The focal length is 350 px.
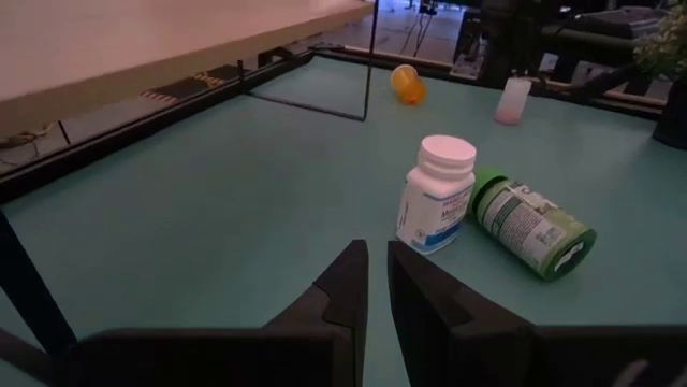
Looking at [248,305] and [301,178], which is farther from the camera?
[301,178]

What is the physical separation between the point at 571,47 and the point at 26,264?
43.31 inches

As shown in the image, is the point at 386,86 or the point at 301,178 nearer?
the point at 301,178

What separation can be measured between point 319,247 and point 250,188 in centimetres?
10.4

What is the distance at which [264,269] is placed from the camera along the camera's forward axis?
0.829 feet

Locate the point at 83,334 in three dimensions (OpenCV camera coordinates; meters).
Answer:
(-0.155, 0.081, 0.202)

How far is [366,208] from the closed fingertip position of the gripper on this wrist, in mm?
212

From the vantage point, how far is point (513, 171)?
399mm

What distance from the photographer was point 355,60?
2.322 ft

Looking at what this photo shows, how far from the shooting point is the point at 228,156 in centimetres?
38.0

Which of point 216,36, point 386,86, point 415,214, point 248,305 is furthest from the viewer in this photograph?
point 386,86

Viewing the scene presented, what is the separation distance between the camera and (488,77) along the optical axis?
0.632m

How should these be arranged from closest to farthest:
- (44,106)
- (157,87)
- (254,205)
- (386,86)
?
(44,106)
(157,87)
(254,205)
(386,86)

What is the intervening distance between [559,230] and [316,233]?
0.180 meters

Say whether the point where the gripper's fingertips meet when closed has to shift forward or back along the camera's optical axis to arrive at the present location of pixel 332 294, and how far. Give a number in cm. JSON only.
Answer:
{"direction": "back", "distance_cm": 3.9}

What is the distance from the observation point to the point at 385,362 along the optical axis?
0.661ft

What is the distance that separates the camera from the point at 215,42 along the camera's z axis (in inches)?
7.60

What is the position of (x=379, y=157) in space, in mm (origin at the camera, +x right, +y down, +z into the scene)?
(38, -45, 402)

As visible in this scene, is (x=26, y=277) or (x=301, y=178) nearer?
(x=26, y=277)

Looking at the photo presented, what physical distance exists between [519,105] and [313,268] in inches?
15.72

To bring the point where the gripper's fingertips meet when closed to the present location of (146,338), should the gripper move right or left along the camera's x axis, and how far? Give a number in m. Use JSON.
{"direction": "left", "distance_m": 0.030}

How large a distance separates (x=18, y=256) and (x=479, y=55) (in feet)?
2.462

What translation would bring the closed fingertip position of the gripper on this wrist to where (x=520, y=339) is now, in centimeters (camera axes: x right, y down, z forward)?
(0.9, -0.3, -7.1)

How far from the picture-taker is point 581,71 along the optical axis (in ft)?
2.954

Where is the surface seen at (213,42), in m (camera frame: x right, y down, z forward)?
(-0.074, -0.086, 0.193)

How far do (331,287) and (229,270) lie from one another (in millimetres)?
197

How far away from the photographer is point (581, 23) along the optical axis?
87.3 centimetres
